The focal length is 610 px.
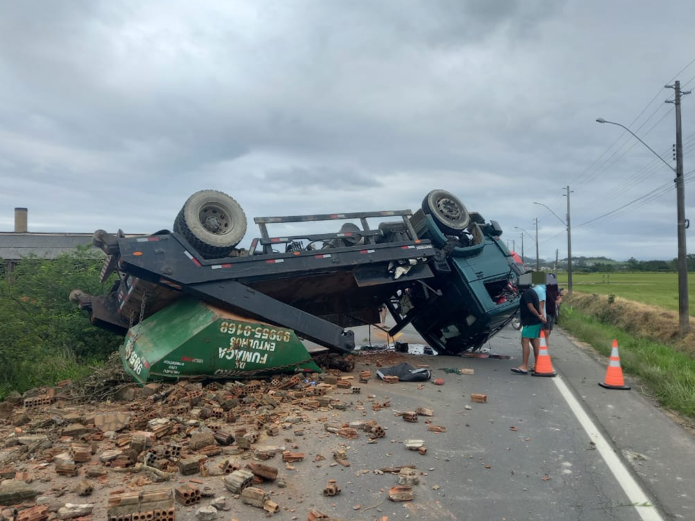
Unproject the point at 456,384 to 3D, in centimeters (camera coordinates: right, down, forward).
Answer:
(155, 176, 870)

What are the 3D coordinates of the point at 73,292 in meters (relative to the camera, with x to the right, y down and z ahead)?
(-4.50, 0.53, 10.02)

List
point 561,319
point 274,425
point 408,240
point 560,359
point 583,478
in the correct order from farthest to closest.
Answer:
point 561,319
point 560,359
point 408,240
point 274,425
point 583,478

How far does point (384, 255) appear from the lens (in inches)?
382

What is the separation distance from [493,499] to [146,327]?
5998 millimetres

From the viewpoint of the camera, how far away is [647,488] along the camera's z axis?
15.1 feet

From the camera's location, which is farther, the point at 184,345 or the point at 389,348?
the point at 389,348

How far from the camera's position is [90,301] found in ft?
32.4

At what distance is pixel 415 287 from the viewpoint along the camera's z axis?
36.7ft

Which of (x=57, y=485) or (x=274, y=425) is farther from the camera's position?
(x=274, y=425)

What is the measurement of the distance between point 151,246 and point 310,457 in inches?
158

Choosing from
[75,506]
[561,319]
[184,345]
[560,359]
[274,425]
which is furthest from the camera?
[561,319]

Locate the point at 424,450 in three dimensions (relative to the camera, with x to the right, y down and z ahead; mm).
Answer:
(668, 1656, 5350)

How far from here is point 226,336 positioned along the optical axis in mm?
7871

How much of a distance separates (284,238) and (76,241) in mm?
33931

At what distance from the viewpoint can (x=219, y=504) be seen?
157 inches

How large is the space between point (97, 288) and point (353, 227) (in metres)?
6.57

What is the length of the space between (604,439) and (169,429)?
4179mm

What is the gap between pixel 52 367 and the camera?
9.55 metres

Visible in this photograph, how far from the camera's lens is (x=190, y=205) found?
327 inches

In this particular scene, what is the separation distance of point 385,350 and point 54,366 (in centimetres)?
603

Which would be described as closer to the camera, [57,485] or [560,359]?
[57,485]

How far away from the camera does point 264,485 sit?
4.42m
